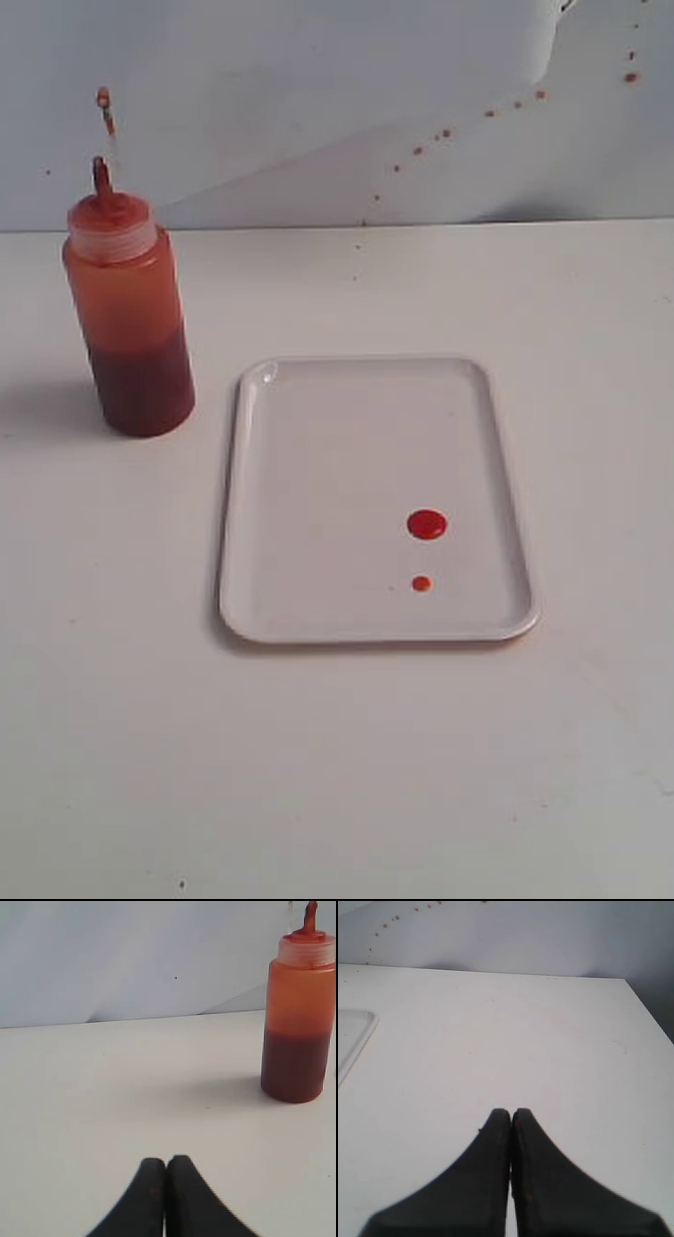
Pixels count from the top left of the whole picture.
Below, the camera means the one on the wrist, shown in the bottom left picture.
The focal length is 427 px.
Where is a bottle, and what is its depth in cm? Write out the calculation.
Pixel: (300, 1014)
Opposite edges: (266, 997), (335, 1006)
Size in pixels = √((335 − 266)² + (1006 − 997)²) = 70 px
Actual size ≈ 6.6 cm
Depth = focal length × actual size ÷ size in pixels = 427 × 6.6 ÷ 70 = 40.3 cm
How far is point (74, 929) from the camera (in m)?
0.600
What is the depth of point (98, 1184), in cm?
37.0
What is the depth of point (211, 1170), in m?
0.377
